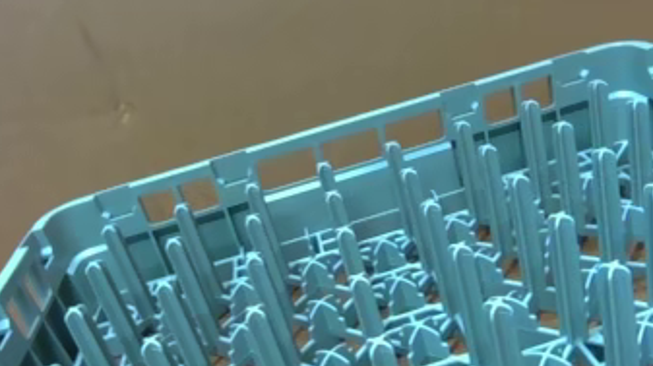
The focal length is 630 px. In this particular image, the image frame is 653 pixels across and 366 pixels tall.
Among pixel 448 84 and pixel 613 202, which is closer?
pixel 613 202

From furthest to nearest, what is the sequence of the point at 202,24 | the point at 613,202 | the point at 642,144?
the point at 202,24 > the point at 642,144 > the point at 613,202

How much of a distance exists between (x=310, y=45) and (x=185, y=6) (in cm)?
11.5

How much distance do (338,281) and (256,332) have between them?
15.6 centimetres

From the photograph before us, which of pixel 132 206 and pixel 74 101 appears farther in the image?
pixel 74 101

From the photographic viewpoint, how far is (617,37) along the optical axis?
592 millimetres

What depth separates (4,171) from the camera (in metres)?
0.601

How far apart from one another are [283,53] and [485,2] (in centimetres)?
19.0

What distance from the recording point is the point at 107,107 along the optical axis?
58.5cm

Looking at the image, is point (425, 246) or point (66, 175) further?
point (66, 175)

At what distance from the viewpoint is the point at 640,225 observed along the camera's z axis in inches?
16.22

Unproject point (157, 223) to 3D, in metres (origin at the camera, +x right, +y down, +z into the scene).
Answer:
(-0.133, 0.032, 0.501)

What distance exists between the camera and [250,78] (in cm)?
58.4

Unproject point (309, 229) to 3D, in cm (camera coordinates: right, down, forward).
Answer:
(-1.4, 3.8, 51.3)

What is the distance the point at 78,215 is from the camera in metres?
0.494

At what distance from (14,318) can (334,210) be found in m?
0.218

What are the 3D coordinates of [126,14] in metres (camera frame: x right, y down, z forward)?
(-0.173, -0.146, 0.554)

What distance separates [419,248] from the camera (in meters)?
0.445

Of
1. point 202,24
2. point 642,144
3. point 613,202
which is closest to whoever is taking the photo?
point 613,202

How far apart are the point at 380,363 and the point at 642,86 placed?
33.5 cm

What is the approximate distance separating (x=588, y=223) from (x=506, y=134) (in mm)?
96

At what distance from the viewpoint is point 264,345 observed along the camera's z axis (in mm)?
317

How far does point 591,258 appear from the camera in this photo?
1.336 ft
